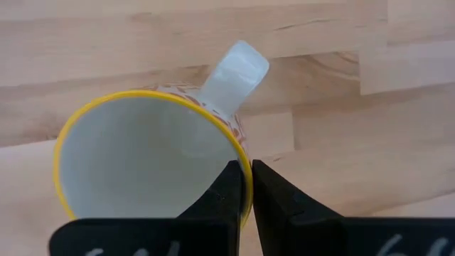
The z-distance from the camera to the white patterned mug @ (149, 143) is 12 centimetres.
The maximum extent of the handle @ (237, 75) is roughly 3 centimetres.
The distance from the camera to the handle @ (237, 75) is 9 centimetres.
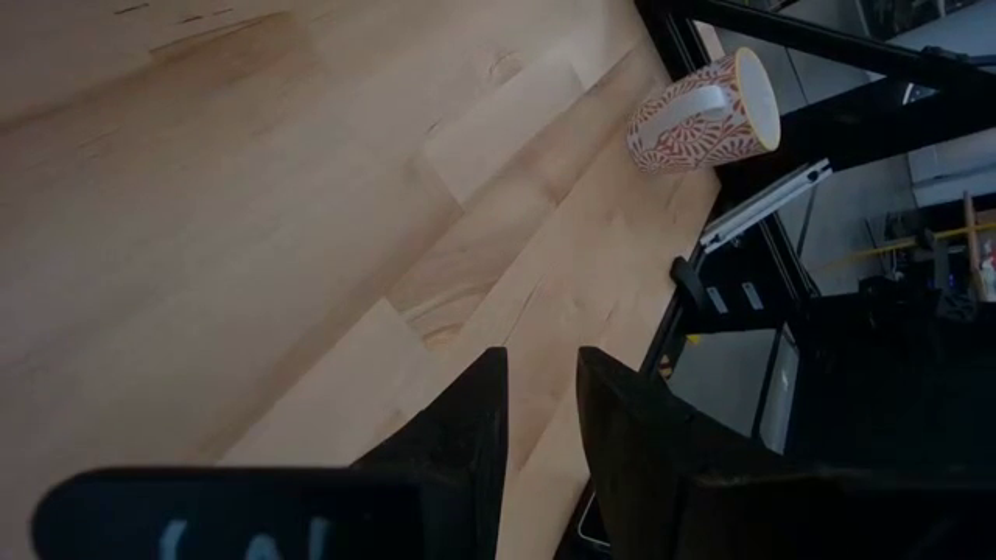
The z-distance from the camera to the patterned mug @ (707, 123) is 39 centimetres.
